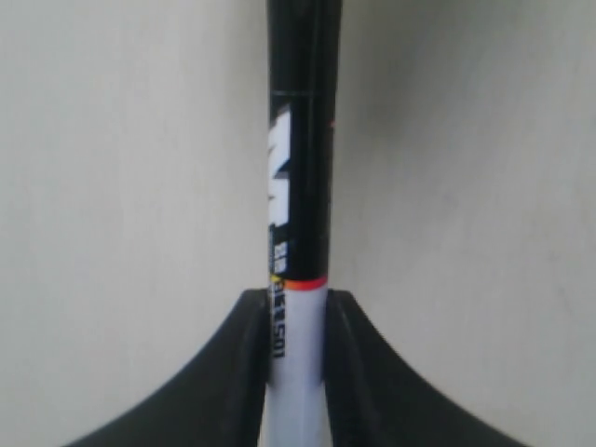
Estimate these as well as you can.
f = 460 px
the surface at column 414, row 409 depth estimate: 68 millimeters
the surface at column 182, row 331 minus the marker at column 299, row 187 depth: 88 millimeters
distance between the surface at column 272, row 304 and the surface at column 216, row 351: 17 millimeters
